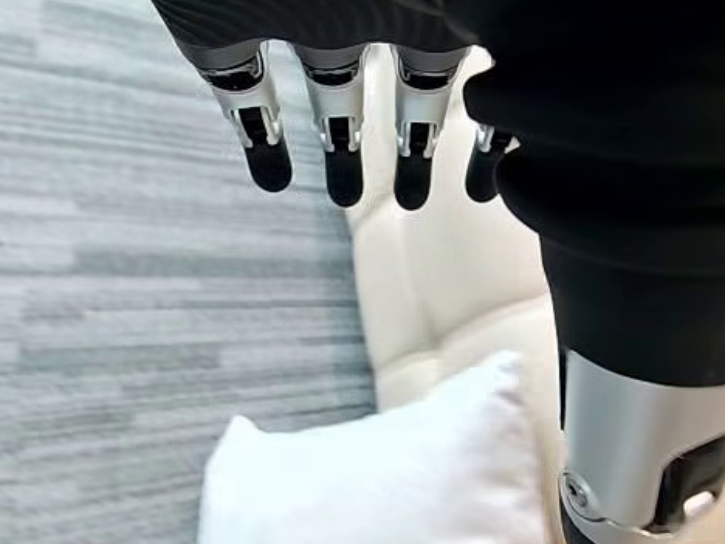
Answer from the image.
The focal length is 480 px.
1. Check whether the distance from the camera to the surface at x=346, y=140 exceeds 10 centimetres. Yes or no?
Yes.
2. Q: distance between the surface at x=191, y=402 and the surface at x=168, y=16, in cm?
That's roughly 54.9 centimetres.
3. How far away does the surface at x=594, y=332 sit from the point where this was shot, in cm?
It's roughly 6.0 centimetres from the lens.
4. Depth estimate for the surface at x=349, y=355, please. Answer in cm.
Somewhere near 67.2 centimetres.
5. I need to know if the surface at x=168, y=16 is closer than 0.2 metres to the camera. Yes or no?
Yes.
